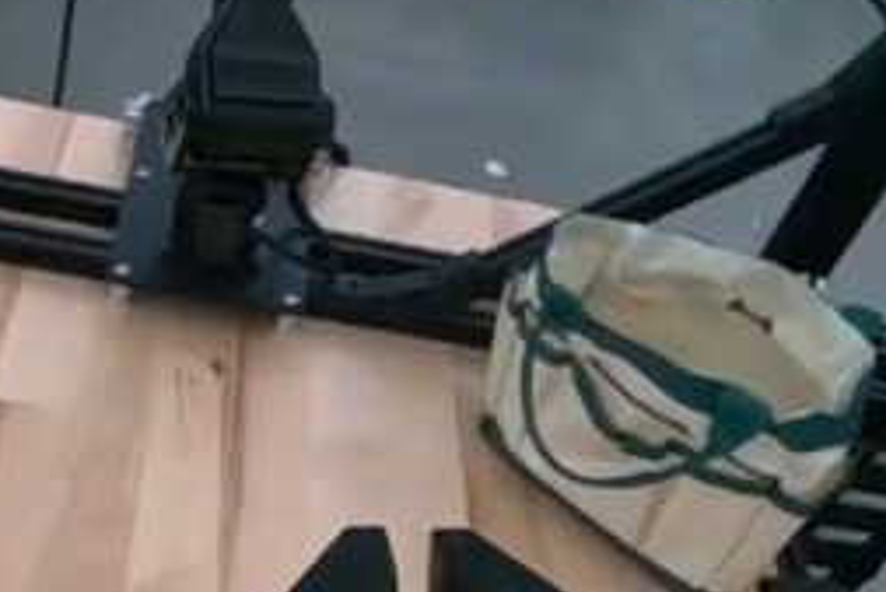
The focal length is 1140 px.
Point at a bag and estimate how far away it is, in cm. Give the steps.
Pixel: (639, 296)
Opposite edges: (502, 315), (837, 482)
Apparent size = √((837 - 502)² + (482 - 315)²) = 374 px
True size ≈ 19.2 cm
Depth = focal length · true size / apparent size = 1140 · 19.2 / 374 = 58.5 cm
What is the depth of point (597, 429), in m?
0.60
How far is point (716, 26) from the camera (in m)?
3.51
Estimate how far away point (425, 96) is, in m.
2.79
